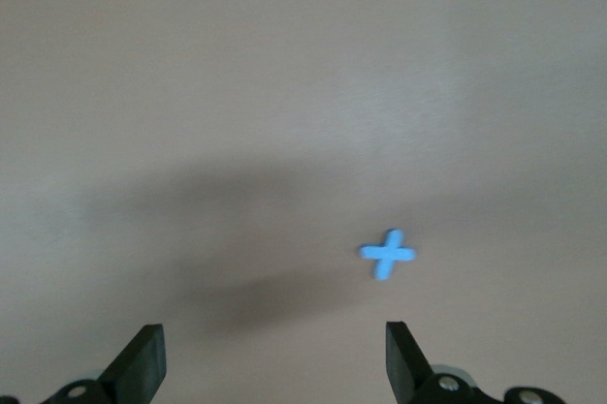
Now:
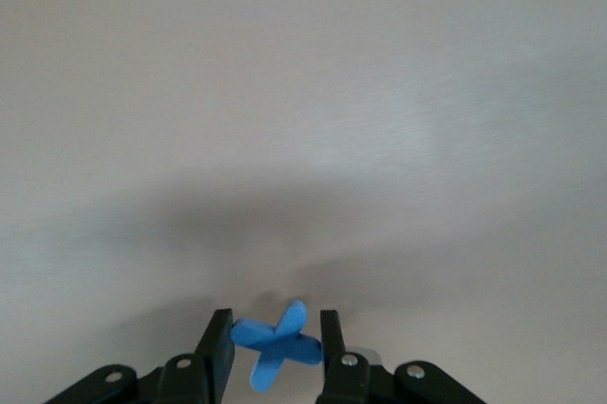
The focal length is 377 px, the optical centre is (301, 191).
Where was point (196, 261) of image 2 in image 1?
[227, 216]
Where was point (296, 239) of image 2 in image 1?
[297, 203]
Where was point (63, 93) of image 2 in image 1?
[133, 97]
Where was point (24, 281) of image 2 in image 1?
[105, 229]
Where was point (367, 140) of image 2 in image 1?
[347, 135]
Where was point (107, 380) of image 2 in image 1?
on the gripper
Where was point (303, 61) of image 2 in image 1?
[305, 79]
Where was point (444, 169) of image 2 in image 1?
[399, 156]
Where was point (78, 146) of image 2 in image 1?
[144, 135]
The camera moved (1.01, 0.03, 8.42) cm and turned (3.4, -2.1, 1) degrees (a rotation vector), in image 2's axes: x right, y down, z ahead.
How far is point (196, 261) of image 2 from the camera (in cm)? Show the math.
Same point in image 1: (227, 216)
Lens distortion: small
Without the rotation = (227, 216) rotated by (-3.4, 2.1, -1) degrees = (242, 240)
Parallax in x = 242 − 196 = 46 px
Pixels from centre = 242 − 301 = -59 px
Depth = (focal length × move right − pixels from centre × move ahead) / parallax = (377 × 1.01 − (-59) × 8.42) / 46 = (380.77 − (-496.78)) / 46 = 877.55 / 46 = 19.1 cm
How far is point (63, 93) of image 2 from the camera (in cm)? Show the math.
Same point in image 1: (133, 97)
Lens distortion: small
Without the rotation = (133, 97) rotated by (-3.4, 2.1, -1) degrees = (150, 124)
Parallax in x = 150 − 63 = 87 px
Pixels from centre = 150 − 301 = -151 px
Depth = (focal length × move right − pixels from centre × move ahead) / parallax = (377 × 1.01 − (-151) × 8.42) / 87 = (380.77 − (-1271.42)) / 87 = 1652.19 / 87 = 19.0 cm
